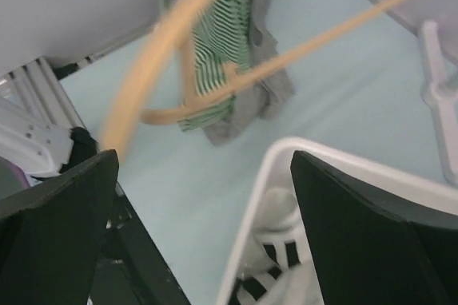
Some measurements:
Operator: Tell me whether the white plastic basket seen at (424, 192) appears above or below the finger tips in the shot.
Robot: below
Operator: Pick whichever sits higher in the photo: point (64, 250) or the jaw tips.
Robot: the jaw tips
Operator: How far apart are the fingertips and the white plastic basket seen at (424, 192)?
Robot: about 35.7cm
